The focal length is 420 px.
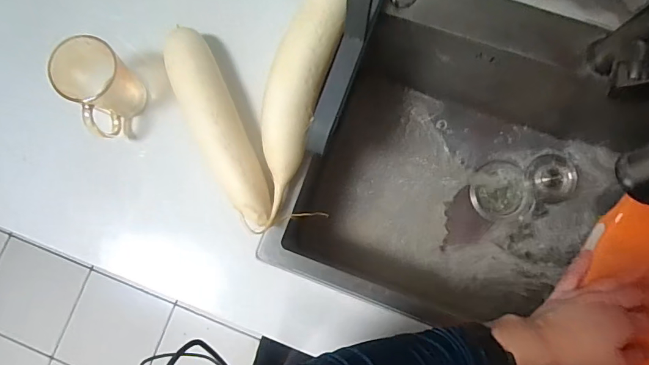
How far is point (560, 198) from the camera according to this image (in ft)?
2.43

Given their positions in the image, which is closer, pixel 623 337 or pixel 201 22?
pixel 623 337

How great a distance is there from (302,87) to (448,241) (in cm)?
40.6

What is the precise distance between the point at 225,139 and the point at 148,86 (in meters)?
0.16

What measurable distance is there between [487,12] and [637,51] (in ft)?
0.60

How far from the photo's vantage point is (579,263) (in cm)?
48.9

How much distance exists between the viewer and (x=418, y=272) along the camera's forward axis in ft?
2.38

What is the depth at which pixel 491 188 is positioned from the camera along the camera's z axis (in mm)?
762

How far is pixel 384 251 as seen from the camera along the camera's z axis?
72.7cm

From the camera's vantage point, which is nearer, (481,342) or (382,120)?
(481,342)

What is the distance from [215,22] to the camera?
0.68 metres

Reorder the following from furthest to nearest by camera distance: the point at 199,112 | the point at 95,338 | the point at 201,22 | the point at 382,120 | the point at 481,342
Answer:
the point at 95,338 → the point at 382,120 → the point at 201,22 → the point at 199,112 → the point at 481,342

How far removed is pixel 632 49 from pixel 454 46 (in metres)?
0.21

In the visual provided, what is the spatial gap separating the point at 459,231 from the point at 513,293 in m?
0.13

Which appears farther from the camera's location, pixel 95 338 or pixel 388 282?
pixel 95 338

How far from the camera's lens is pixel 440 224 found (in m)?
0.73

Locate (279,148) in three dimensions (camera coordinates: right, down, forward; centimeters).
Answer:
(-5.3, -4.0, 49.0)

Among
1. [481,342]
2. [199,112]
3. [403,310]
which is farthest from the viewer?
[403,310]

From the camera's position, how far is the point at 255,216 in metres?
0.49

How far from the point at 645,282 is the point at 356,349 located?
13.93 inches

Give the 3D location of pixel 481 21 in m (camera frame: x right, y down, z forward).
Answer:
(0.217, -0.222, 0.591)

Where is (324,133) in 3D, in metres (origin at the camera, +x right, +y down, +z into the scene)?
(-0.001, -0.056, 0.476)

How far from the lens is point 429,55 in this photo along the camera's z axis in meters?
0.65
